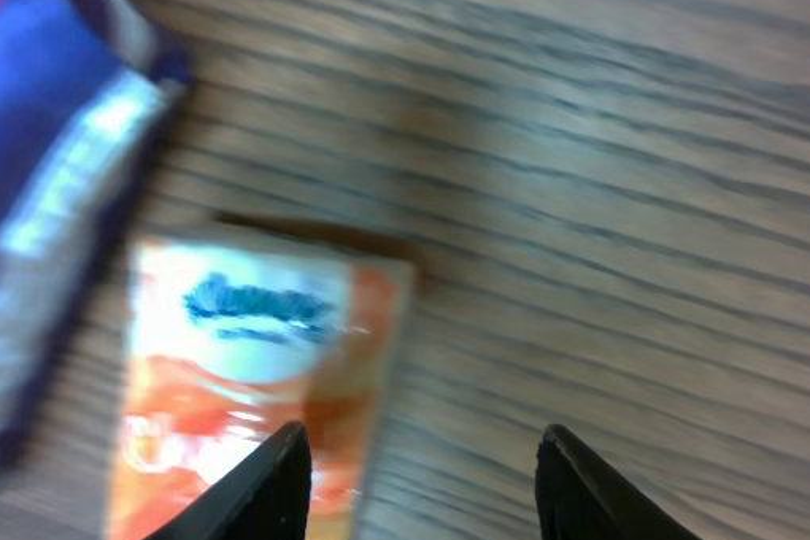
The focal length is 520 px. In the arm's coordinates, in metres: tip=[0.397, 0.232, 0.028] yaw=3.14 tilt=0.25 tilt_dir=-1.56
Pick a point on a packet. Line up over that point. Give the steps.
Packet: at (269, 312)
Where the gripper would land: (421, 379)
Error right in the image ≈ -0.029 m
Error up in the image ≈ 0.024 m
Image right, in the arm's axes = (cos(yaw), sin(yaw)) = (cos(3.14), sin(3.14)) = (-1.000, 0.002)
Image up, in the arm's axes = (-sin(yaw), cos(yaw)) = (-0.002, -1.000)
Move = error right × image right + error up × image up = -0.029 × (-1.000, 0.002) + 0.024 × (-0.002, -1.000) = (0.029, -0.024) m
Goal = tip + move = (0.397, 0.232) + (0.029, -0.024) = (0.426, 0.208) m
Distance to move = √(0.029² + (-0.024)²) = 0.038 m
Lined up before moving (within 0.02 m)? 0.038 ≥ 0.02, so no
